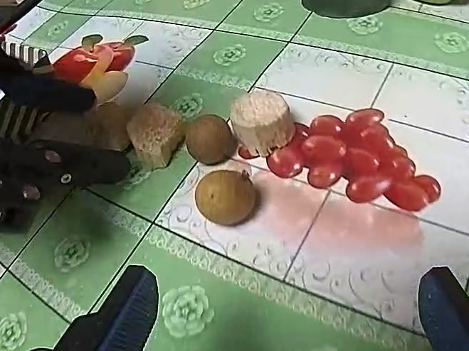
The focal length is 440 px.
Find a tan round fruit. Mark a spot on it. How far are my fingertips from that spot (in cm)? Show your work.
Where the fingertips would meet: pixel (289, 277), depth ≈ 12.9 cm
Tan round fruit: pixel (224, 195), depth ≈ 17.6 cm
Ahead = object depth - fingertip depth = 17.6 - 12.9 = 4.7 cm
Right of the fingertips ≈ -2.6 cm
Down from the fingertips ≈ -2.1 cm
Straight-line distance = sqrt(ahead^2 + right^2 + down^2) = sqrt(4.7^2 + (-2.6)^2 + (-2.1)^2) = 5.8 cm
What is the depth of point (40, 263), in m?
0.185
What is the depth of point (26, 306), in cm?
16.9
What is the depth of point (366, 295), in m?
0.159
